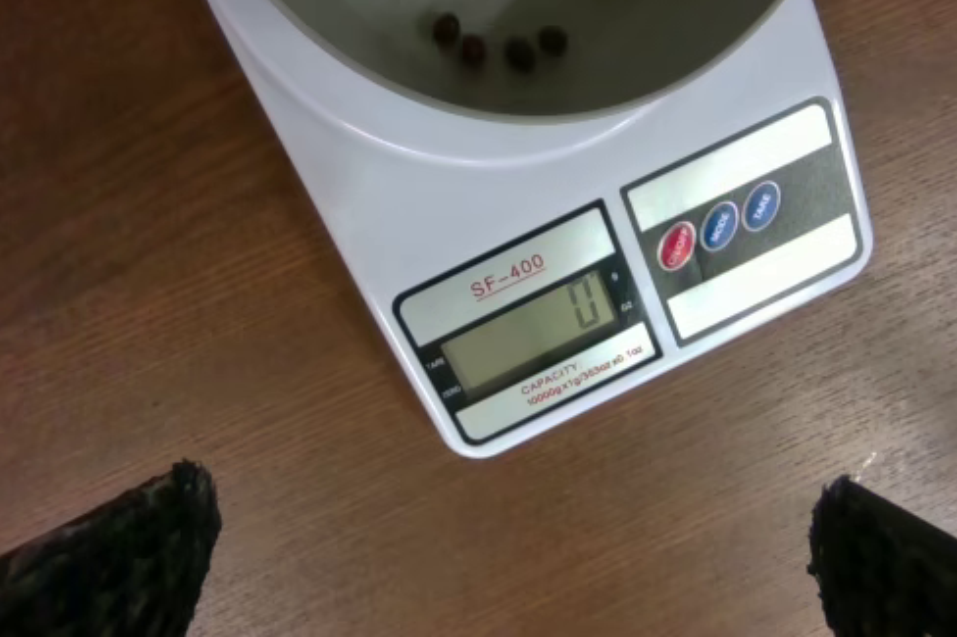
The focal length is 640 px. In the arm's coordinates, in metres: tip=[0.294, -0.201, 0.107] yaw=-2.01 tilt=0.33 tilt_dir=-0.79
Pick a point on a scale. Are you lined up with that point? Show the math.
Scale: at (546, 304)
Spot straight below the gripper: (484, 350)
Gap right in the image ≈ 0.018 m
Gap up in the image ≈ 0.014 m
Image right, in the arm's axes = (cos(yaw), sin(yaw)) = (cos(-2.01), sin(-2.01)) = (-0.425, -0.905)
Image up, in the arm's axes = (-sin(yaw), cos(yaw)) = (0.905, -0.425)
Move = gap right × image right + gap up × image up = 0.018 × (-0.425, -0.905) + 0.014 × (0.905, -0.425) = (0.005, -0.022) m
Target = tip + move = (0.294, -0.201) + (0.005, -0.022) = (0.299, -0.223) m
Length of the move = √(0.005² + (-0.022)²) = 0.023 m
Lined up (within 0.02 m)? 0.023 ≥ 0.02, so no
